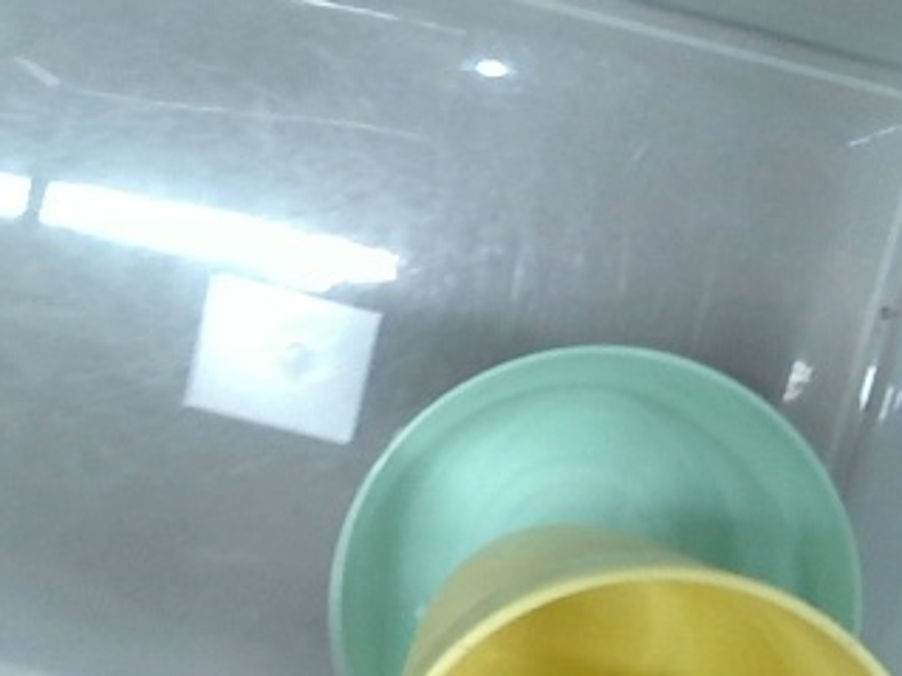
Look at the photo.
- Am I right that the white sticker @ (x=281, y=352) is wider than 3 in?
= No
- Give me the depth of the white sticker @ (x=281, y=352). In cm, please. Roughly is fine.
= 29
